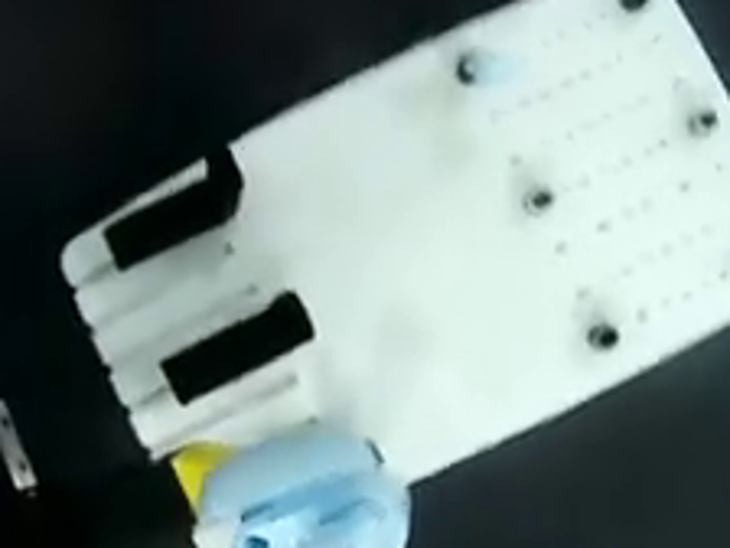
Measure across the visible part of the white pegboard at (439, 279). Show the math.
Actual span: about 16.3 cm
Edge pixels: (342, 85), (517, 435)
Span in the image = sqrt((517 - 342)^2 + (435 - 85)^2) = 391 px
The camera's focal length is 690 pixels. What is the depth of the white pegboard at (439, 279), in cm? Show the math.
Distance from the camera = focal length * actual span / span in the image = 690 * 16.3 / 391 = 28.8 cm
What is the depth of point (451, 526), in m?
0.29
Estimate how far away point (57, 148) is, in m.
0.28
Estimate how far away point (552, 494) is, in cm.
29.2
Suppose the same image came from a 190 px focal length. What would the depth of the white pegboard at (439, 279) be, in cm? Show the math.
Distance from the camera = focal length * actual span / span in the image = 190 * 16.3 / 391 = 7.9 cm
